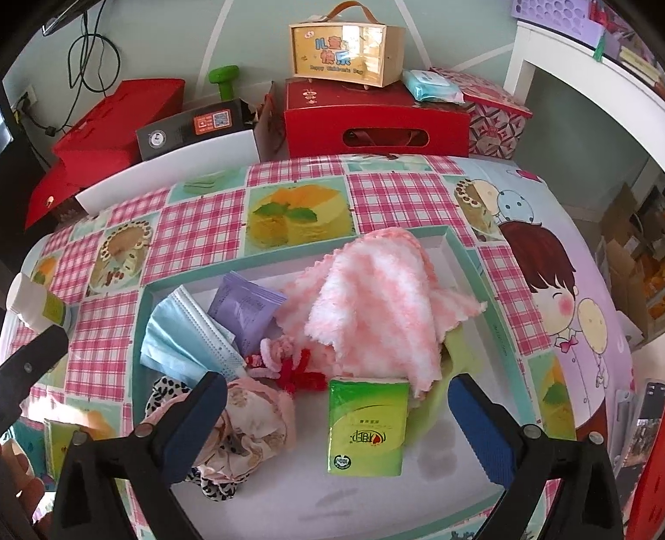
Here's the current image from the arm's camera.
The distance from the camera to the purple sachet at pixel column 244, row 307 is 18.8 cm.
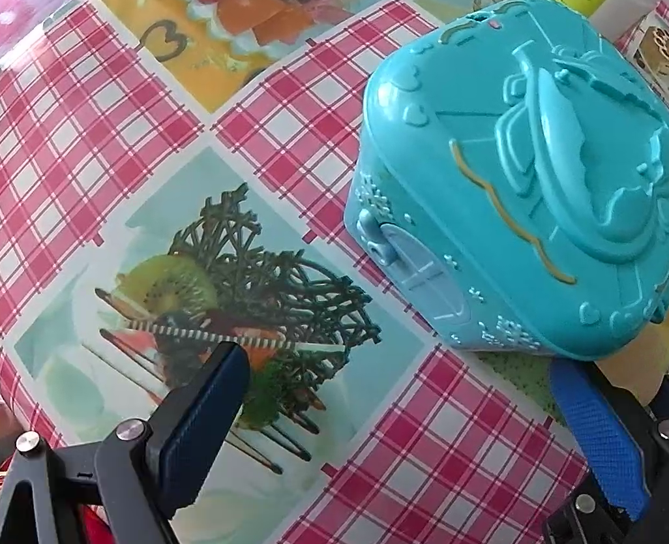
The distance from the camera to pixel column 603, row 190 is 6.3 cm.
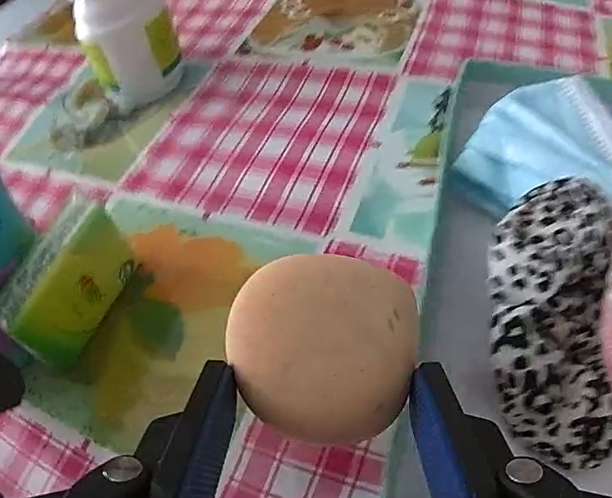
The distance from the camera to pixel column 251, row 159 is 25.8 cm.
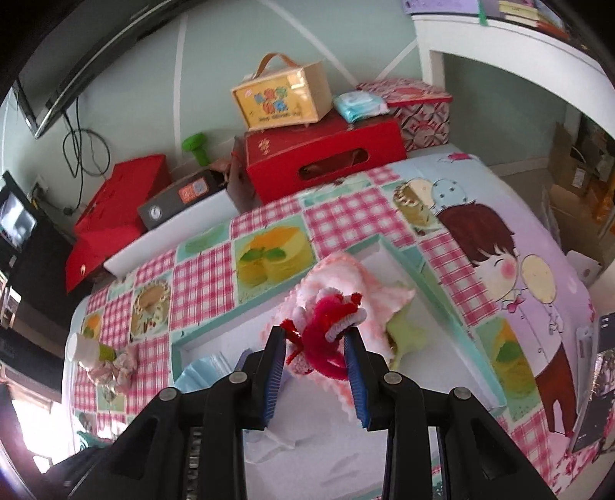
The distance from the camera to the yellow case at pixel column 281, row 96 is 41.0 cm.
